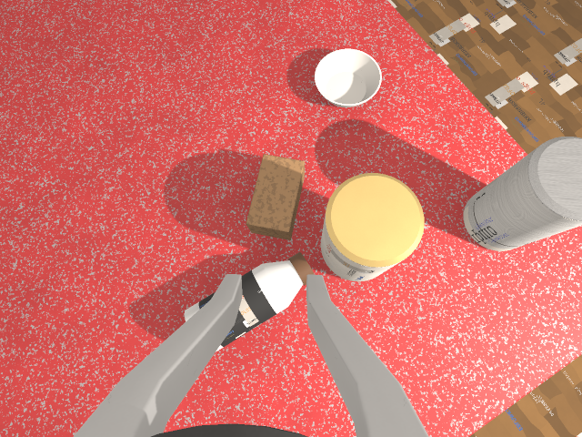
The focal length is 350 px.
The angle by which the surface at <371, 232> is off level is 0°.
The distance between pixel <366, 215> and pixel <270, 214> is 10.9 cm.
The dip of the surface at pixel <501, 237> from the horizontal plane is 90°.
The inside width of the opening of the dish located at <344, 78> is 7.1 cm.
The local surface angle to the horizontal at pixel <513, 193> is 90°.
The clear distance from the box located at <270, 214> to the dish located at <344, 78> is 8.2 cm.
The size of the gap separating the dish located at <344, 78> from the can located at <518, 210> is 14.9 cm.
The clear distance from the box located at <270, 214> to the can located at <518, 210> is 17.1 cm.
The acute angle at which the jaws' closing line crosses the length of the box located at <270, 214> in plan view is 79°.
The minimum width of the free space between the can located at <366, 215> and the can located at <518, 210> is 7.7 cm.
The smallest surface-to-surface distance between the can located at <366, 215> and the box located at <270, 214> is 3.1 cm.
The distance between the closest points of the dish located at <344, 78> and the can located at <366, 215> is 11.4 cm.
